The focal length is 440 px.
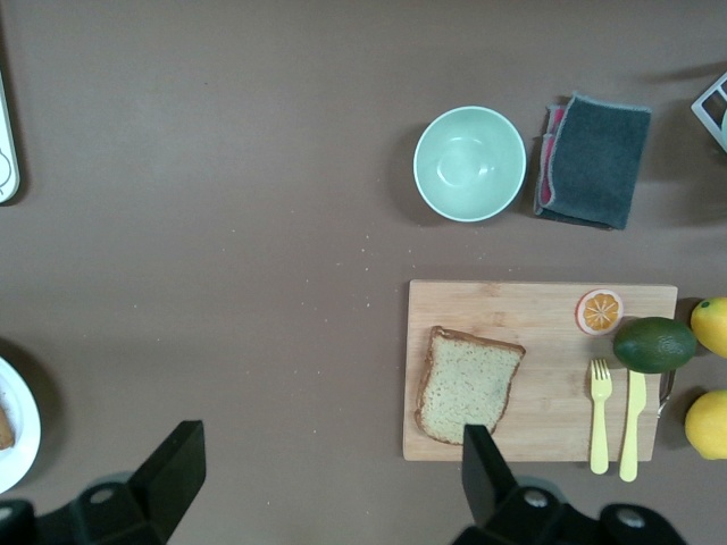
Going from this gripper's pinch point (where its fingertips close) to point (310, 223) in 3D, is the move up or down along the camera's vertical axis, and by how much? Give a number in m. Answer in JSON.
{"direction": "up", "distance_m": 0.121}

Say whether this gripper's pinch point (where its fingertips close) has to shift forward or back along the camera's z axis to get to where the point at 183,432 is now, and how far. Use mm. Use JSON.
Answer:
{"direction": "back", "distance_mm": 26}

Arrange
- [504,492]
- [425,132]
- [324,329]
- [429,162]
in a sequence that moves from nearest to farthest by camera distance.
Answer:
1. [504,492]
2. [425,132]
3. [429,162]
4. [324,329]

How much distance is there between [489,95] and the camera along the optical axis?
1.650ft

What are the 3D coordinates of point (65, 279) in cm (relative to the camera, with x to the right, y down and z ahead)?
(-37.0, 0.7, 53.6)

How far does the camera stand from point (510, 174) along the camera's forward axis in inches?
18.87

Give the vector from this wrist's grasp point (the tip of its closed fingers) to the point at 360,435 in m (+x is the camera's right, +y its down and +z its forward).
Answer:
(0.004, 0.151, 0.411)

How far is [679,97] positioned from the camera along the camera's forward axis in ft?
1.66

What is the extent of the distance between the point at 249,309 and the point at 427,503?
0.35m

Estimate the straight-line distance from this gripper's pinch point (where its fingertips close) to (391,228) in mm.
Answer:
384

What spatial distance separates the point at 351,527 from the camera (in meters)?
0.60

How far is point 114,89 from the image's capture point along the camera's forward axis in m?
0.50

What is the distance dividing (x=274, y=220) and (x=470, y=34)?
12.17 inches

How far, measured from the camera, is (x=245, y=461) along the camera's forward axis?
1.902 feet

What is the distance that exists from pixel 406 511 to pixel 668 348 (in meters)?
0.39

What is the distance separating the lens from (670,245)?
53.4 cm

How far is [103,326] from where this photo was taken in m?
0.55

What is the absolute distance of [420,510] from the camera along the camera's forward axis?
0.59 m

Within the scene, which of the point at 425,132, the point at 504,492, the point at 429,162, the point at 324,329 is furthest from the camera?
the point at 324,329

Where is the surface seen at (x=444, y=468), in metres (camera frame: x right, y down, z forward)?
(0.105, 0.259, 0.584)

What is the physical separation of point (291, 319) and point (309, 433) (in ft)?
0.51

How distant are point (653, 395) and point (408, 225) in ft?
1.26

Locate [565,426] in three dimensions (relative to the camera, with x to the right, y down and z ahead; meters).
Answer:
(0.257, 0.196, 0.563)

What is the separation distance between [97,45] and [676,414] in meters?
0.84

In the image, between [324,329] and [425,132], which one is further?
[324,329]

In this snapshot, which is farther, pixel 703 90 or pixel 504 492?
pixel 703 90

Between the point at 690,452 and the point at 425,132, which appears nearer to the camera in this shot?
the point at 425,132
